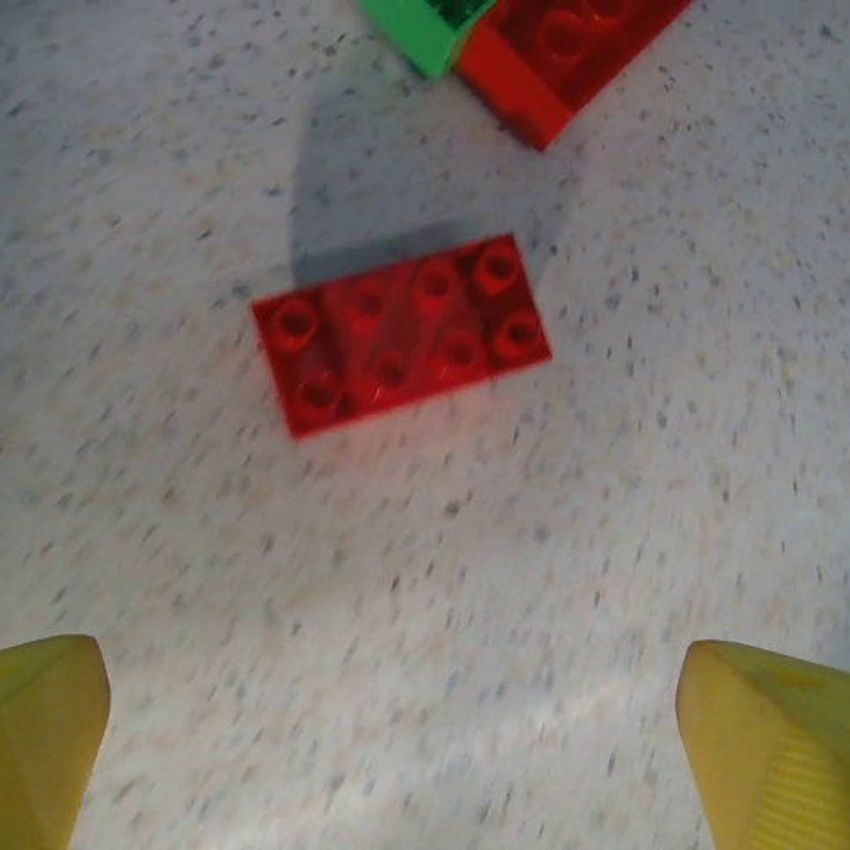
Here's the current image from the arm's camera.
From the end effector fingertips to the lone red brick at 402,335 it is 81 millimetres.
